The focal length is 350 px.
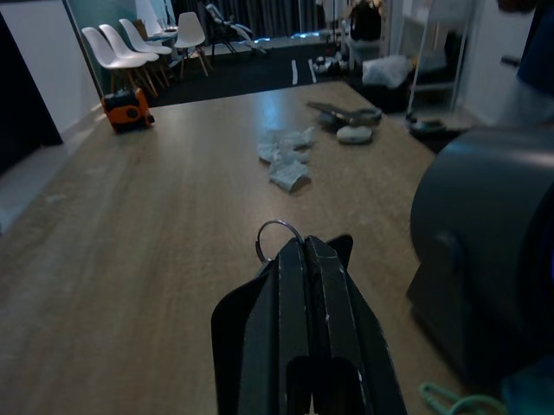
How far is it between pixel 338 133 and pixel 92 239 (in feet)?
1.41

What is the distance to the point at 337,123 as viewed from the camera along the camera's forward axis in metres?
0.67

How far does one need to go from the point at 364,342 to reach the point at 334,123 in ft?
2.09

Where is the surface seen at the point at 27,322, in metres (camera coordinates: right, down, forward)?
(-0.256, 0.114, 0.355)

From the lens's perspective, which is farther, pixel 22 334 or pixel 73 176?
pixel 73 176

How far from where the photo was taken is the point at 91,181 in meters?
0.61

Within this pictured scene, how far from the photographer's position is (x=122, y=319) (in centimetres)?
34.5

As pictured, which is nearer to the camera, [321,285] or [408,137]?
[321,285]

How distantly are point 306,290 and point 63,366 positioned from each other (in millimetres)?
322

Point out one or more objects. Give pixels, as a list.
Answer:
- key ring (277,235)

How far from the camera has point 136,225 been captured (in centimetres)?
47.9

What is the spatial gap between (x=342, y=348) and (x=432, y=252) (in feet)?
0.70

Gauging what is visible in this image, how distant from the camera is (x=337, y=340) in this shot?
6.8 cm

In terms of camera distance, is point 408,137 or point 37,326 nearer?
point 37,326

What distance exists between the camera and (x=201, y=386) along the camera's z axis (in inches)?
11.05

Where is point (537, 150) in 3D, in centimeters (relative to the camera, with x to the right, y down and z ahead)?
(15.3, -3.5, 20.3)

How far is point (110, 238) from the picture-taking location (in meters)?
0.46

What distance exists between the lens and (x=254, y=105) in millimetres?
851
